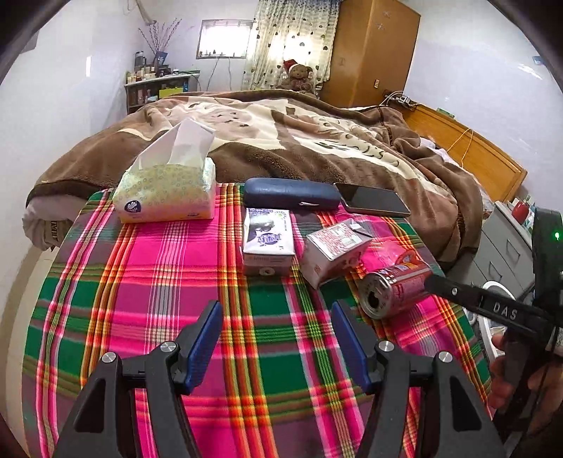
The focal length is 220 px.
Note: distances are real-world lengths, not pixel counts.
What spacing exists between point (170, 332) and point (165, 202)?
0.151 m

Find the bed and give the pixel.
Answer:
(282, 141)

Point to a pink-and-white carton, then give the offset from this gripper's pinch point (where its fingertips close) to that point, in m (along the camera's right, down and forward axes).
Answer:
(334, 250), offset (0.051, -0.032, 0.063)

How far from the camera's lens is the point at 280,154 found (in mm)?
489

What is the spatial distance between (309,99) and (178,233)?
1.401 metres

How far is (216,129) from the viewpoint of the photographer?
2.224 feet

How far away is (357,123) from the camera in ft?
4.062

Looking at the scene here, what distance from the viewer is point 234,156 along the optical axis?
1.533 feet

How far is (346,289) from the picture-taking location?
0.229 m

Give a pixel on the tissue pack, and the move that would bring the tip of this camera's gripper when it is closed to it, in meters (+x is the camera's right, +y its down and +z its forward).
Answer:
(165,192), offset (-0.134, -0.101, 0.098)

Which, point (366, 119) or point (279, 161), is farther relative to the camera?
point (366, 119)

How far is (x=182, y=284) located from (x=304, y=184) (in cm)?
22.5

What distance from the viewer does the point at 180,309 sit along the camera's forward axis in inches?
7.18

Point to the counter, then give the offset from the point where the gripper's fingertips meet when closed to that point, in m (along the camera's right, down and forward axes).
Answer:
(158,282), offset (-0.122, 0.001, 0.065)

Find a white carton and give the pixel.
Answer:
(268, 243)

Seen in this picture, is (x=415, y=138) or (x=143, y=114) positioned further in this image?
(x=415, y=138)

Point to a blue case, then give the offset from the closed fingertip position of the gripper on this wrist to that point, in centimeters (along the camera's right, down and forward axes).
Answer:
(292, 194), offset (2.0, -11.0, 17.1)

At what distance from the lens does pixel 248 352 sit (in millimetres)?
167

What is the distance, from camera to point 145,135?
470mm

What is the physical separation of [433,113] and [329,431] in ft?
6.290

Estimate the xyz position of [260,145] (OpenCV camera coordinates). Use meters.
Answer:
(-0.047, -0.273, 0.533)

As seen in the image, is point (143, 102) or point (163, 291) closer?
point (163, 291)

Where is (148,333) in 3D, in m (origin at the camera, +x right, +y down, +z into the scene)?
(-0.116, 0.077, 0.158)
